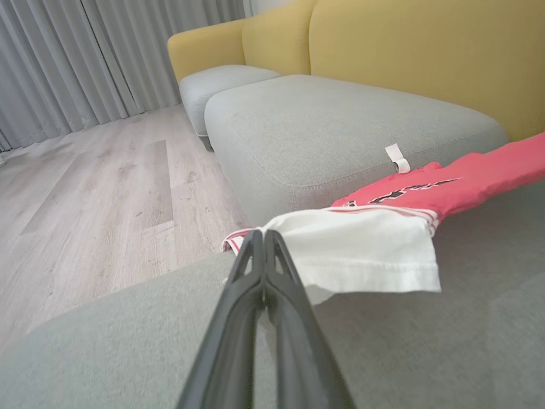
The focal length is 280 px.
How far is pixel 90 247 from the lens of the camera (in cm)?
102.9

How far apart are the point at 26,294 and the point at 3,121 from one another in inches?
114.30

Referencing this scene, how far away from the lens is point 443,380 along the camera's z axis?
0.564 ft

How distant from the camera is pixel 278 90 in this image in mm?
1080

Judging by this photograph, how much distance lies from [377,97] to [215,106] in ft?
2.24

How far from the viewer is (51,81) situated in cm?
268.9

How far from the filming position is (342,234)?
0.431ft

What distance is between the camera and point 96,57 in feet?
9.03

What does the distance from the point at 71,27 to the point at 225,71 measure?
1904mm

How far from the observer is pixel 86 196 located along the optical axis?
1.44 meters

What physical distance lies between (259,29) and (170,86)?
1.61 metres

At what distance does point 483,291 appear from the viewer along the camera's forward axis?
8.63 inches

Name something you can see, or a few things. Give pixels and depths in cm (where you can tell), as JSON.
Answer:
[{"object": "wooden floor", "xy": [68, 216], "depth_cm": 128.7}, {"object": "garment", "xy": [494, 170]}]

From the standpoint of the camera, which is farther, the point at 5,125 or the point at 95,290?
the point at 5,125

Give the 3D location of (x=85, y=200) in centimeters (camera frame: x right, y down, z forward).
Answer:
(-98.1, -2.4, 140.0)

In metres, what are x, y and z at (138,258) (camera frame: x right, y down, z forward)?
(-0.468, 0.187, 0.936)

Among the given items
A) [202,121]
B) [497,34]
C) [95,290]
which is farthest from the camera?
[202,121]

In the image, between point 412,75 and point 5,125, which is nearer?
point 412,75
